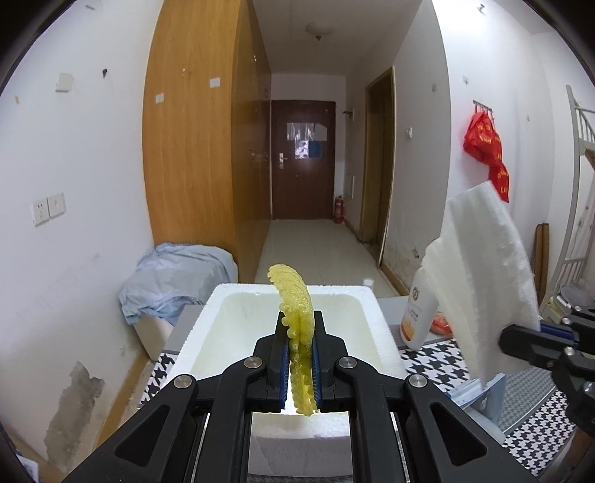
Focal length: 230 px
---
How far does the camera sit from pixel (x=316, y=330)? 4.0 inches
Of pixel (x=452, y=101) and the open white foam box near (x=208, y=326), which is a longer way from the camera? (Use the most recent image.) Pixel (x=452, y=101)
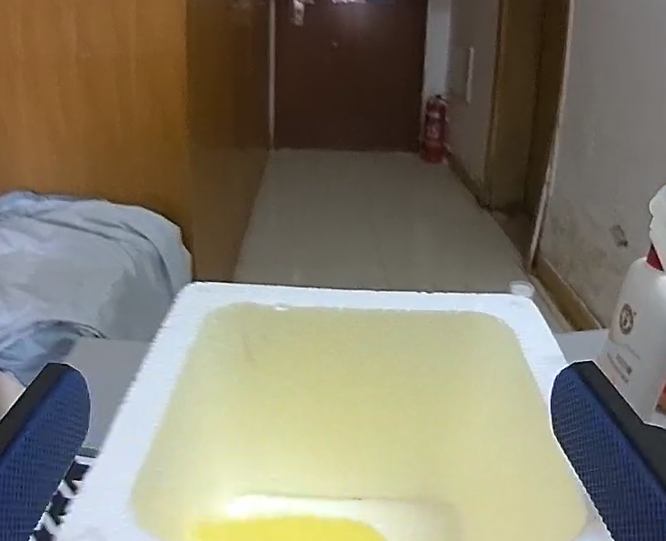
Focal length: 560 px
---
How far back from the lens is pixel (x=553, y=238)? 82.2 inches
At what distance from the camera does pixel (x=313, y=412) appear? 11.7 inches
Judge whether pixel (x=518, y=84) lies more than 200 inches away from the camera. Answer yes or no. No
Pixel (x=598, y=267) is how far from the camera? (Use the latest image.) 68.3 inches
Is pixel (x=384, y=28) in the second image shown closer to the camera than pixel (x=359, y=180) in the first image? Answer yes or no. No
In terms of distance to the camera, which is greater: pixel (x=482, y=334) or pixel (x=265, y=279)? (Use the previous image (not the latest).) Pixel (x=265, y=279)
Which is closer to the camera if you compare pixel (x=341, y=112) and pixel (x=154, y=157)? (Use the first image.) Pixel (x=154, y=157)
